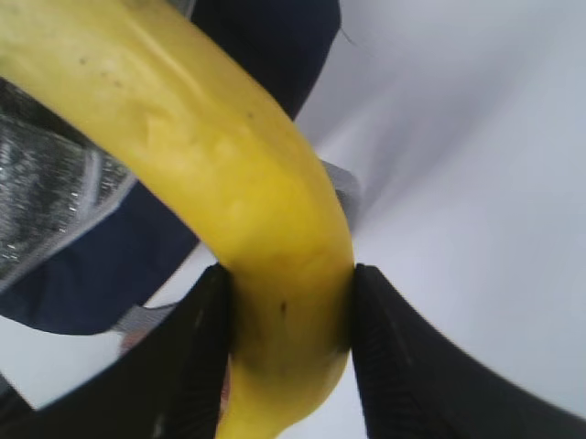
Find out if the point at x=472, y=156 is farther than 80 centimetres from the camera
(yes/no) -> No.
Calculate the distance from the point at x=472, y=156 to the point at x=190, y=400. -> About 30.8 centimetres.
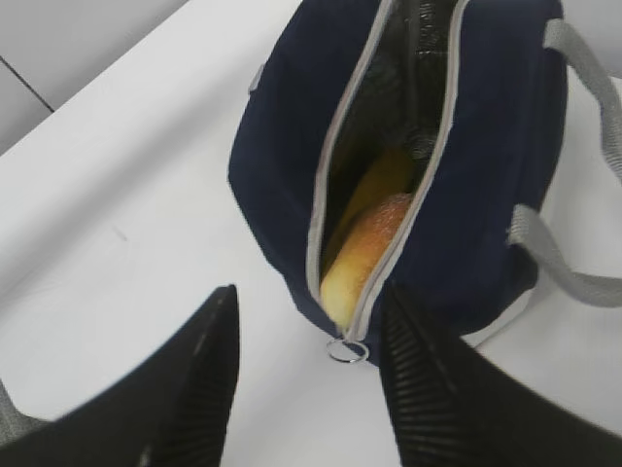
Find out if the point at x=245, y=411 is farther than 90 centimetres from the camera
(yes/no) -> No.
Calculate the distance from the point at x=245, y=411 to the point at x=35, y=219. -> About 41.0 centimetres.
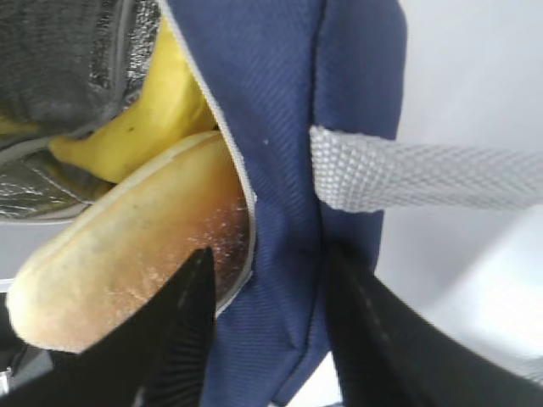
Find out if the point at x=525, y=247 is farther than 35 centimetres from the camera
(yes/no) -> No.
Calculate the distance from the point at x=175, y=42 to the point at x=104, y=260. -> About 9.5 centimetres.
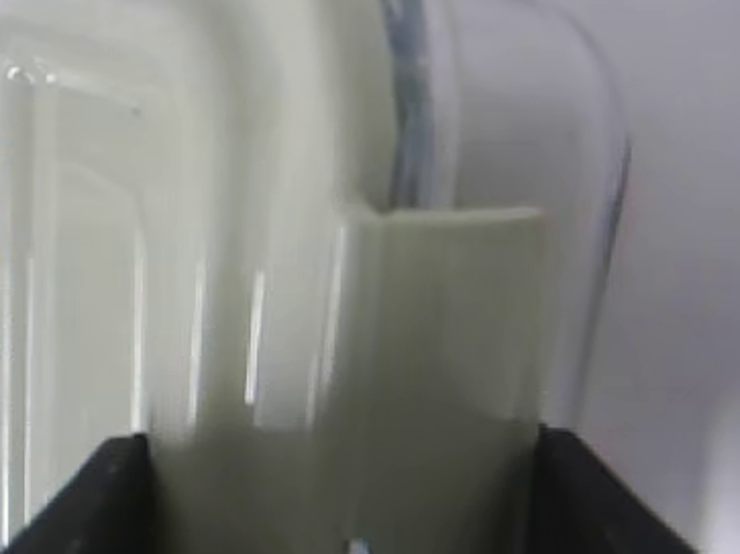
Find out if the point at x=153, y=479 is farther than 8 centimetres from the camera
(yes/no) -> Yes.
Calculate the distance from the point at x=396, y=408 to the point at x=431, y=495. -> About 1.0 centimetres.
